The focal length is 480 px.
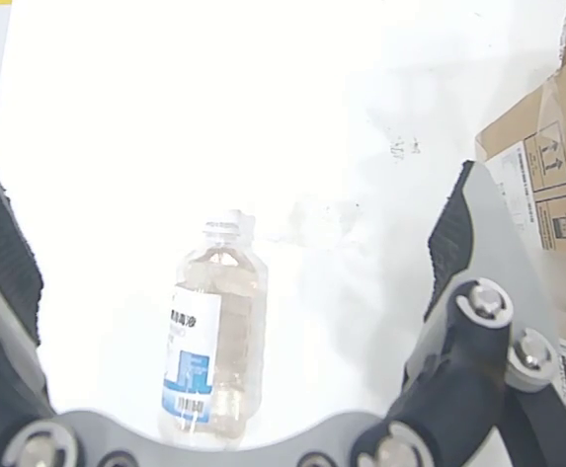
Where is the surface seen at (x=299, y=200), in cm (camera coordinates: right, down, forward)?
(1.5, -2.8, 42.0)

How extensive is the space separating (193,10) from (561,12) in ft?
1.078

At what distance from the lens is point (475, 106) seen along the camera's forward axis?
1.330 feet

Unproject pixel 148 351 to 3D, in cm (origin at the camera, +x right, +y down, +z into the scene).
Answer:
(-11.9, 10.4, 43.0)

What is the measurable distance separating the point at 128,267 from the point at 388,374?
237 mm

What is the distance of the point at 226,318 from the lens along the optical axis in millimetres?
370

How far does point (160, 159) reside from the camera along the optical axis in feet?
1.414

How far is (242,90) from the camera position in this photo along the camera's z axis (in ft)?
1.396

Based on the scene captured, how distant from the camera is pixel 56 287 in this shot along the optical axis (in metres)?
0.439

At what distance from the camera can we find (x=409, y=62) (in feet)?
1.351

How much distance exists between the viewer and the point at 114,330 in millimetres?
433

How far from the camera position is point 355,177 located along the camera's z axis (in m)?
0.415

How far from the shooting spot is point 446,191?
40.7cm

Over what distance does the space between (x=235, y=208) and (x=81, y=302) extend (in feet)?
0.554

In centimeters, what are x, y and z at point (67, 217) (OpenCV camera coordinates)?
(-20.6, -1.3, 43.8)

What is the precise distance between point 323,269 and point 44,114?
12.26 inches

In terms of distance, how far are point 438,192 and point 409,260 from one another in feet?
0.200

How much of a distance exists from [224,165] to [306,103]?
9.3 centimetres
